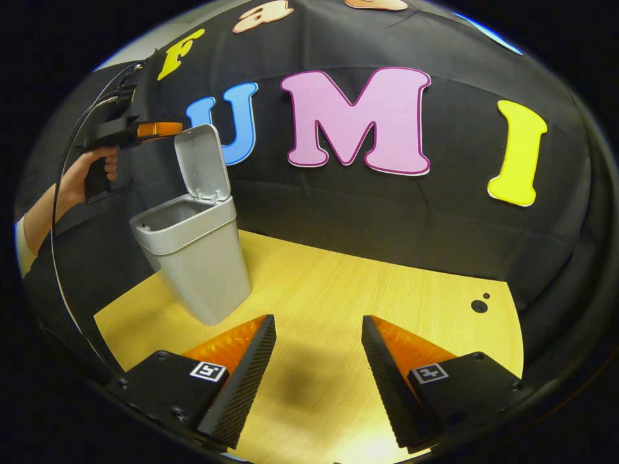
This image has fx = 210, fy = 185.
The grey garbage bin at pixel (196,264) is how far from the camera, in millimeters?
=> 354
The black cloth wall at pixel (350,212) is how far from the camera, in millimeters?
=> 575
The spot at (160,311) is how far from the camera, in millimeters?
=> 446
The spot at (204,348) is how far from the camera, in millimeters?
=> 88
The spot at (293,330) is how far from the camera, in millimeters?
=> 414
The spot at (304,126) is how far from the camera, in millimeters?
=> 470
